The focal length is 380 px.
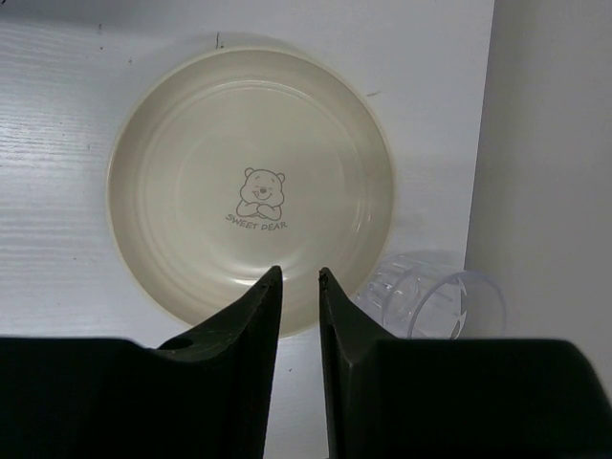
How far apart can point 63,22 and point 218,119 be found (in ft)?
0.33

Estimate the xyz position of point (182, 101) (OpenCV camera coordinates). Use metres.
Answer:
(-0.087, -0.082, 0.245)

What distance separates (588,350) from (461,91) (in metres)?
0.23

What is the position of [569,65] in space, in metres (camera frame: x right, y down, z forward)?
(0.197, -0.125, 0.286)

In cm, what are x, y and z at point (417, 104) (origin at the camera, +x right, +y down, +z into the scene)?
(8.5, -10.1, 30.9)

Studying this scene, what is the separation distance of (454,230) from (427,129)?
0.315ft

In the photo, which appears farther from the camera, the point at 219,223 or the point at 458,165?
the point at 458,165

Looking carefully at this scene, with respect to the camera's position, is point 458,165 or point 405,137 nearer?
point 405,137

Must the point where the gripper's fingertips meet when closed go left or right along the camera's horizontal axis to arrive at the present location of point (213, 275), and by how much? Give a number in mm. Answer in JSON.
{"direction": "left", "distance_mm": 67}

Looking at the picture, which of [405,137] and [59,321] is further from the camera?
[405,137]

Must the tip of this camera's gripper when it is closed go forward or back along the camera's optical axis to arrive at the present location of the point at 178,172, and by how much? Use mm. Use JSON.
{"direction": "forward", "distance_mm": 102}

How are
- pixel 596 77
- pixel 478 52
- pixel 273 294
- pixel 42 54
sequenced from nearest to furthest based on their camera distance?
1. pixel 273 294
2. pixel 42 54
3. pixel 596 77
4. pixel 478 52

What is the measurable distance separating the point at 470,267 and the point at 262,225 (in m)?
0.22

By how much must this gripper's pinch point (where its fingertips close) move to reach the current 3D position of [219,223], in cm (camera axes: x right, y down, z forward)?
(-6.1, -2.2, 11.7)

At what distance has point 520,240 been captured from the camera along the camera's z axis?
33.0 centimetres

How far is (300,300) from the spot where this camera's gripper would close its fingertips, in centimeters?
15.4

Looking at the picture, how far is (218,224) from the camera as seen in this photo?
266 millimetres

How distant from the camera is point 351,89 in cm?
28.1

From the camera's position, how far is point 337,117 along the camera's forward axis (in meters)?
0.28

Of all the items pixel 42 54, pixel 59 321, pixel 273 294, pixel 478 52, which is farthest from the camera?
pixel 478 52

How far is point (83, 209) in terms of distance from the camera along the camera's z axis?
0.24m

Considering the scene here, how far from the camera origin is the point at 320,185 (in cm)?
28.9

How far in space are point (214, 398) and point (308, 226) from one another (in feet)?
0.79

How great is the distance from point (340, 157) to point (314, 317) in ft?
0.41

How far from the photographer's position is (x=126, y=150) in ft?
0.77

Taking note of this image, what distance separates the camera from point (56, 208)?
23.1 cm

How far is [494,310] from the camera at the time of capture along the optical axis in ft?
1.16
